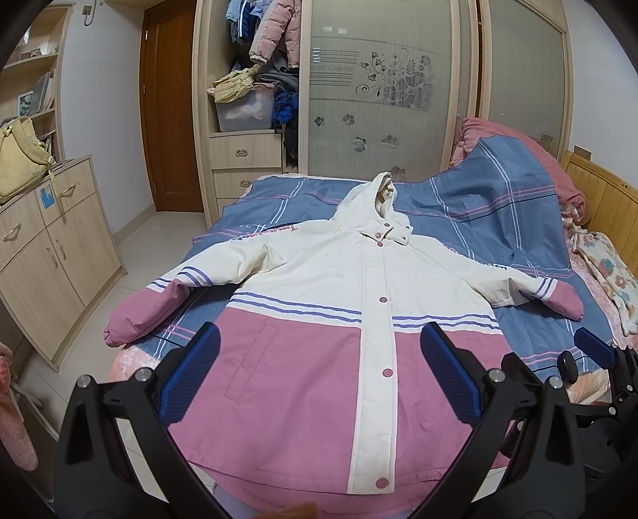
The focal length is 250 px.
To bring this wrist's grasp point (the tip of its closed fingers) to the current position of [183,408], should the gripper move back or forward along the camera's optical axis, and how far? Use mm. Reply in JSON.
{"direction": "back", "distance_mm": 62}

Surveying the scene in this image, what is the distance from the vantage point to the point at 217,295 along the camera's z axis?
0.451 meters

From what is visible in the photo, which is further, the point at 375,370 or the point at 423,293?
the point at 423,293

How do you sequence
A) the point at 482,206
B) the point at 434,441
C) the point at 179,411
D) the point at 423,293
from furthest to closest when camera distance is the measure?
1. the point at 482,206
2. the point at 423,293
3. the point at 434,441
4. the point at 179,411

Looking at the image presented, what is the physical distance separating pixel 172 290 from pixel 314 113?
3.533 ft

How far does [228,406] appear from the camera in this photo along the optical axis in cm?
26.4

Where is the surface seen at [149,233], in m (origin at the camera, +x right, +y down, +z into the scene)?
(-1.398, -0.177, 1.677)

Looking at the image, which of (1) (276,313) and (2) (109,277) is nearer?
(1) (276,313)

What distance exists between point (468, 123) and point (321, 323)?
45.40 inches

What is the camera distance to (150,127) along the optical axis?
1.532m

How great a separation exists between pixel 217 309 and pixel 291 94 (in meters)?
1.130

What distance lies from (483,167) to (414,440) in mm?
947

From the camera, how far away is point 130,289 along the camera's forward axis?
1.142 metres

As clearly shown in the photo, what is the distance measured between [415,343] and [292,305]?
0.222 metres

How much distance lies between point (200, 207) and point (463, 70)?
7.202 ft

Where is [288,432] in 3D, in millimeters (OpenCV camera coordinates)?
(-37, 218, 244)

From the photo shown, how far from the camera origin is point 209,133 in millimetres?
1209

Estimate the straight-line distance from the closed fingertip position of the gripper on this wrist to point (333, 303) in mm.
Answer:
316

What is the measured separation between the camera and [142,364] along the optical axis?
1.018 feet

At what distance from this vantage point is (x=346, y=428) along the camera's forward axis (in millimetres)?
250

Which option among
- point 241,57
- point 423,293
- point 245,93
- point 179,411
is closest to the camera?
point 179,411

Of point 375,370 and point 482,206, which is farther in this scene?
point 482,206

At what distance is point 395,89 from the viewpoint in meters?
0.983

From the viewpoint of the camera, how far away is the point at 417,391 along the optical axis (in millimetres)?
288

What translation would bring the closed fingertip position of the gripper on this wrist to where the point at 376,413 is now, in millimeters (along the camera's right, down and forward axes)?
(74, 170, 133)

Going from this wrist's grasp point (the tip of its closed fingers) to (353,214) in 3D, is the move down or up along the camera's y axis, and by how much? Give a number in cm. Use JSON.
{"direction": "up", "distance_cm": 14.6}

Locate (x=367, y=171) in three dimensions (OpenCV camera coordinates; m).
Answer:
(0.255, -0.441, 1.242)
